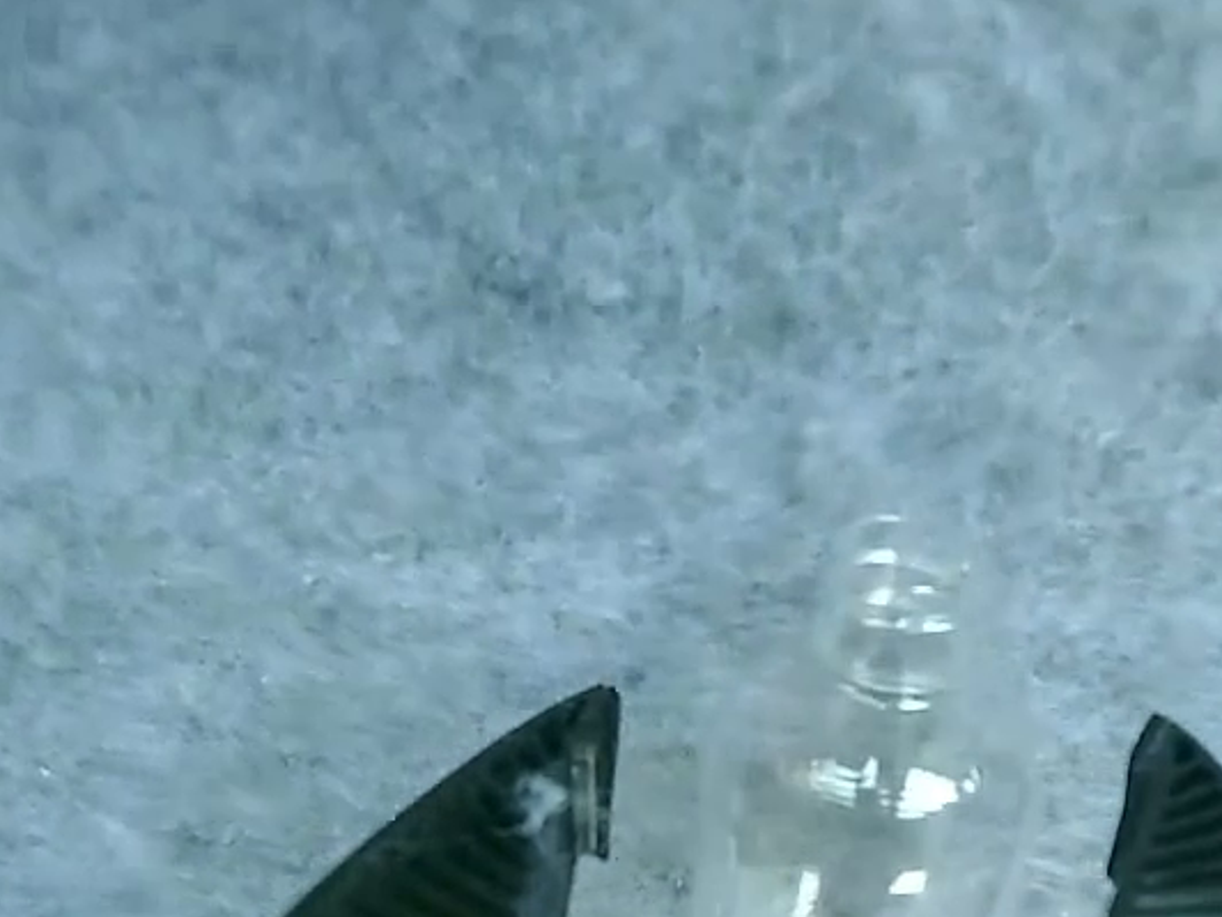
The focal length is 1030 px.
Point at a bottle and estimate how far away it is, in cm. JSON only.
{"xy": [864, 803], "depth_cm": 15.3}
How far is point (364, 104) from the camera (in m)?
0.12
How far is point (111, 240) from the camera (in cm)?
12.4
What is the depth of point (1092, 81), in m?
0.11
